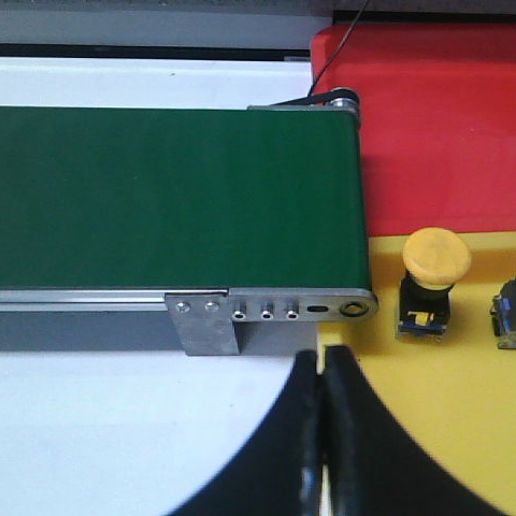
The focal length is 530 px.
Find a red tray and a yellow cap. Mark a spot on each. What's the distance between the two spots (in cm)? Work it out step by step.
Red tray: at (500, 128), depth ~ 46.8 cm
Yellow cap: at (435, 253), depth ~ 28.8 cm
Offset in the image plane ~ 14.4 cm
Depth offset = 46.8 - 28.8 = 18.0 cm
Straight-line distance = sqrt(offset in the image plane**2 + depth offset**2) = sqrt(14.4**2 + 18.0**2) = 23.1 cm
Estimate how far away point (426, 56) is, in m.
0.512
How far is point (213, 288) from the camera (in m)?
0.281
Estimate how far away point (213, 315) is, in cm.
29.3
